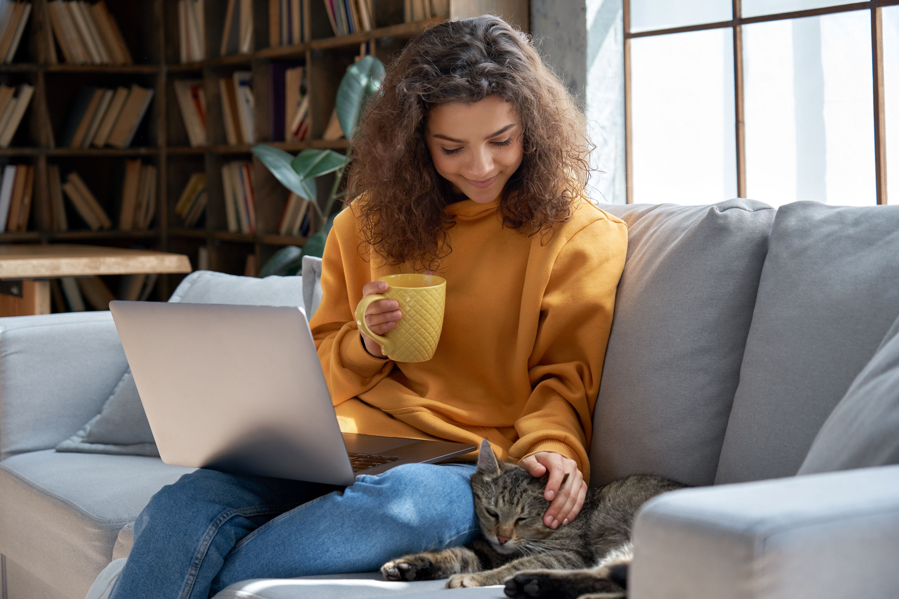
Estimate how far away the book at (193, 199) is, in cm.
432.0
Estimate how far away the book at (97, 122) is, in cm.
422.3
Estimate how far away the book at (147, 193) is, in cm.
442.6
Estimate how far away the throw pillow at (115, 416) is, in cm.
191.3
